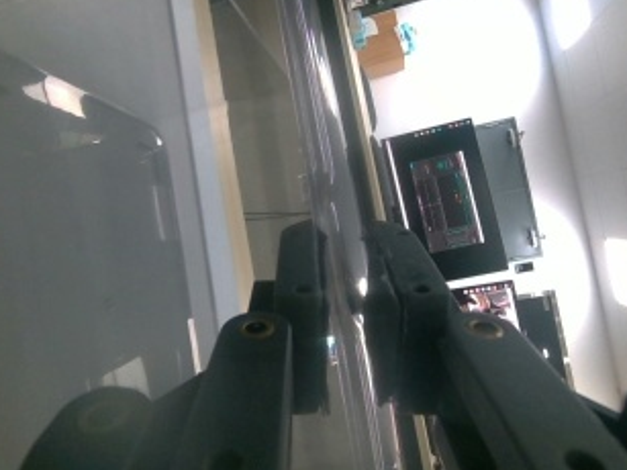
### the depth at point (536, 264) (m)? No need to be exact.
Maybe 3.99 meters.

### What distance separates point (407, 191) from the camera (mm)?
Estimated at 1762 millimeters.

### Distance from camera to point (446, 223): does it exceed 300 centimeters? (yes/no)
no

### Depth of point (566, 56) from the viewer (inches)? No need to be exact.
The camera is 147 inches from point (566, 56).

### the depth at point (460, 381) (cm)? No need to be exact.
About 6 centimeters.

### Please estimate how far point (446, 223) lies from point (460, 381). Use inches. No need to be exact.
I get 68 inches.

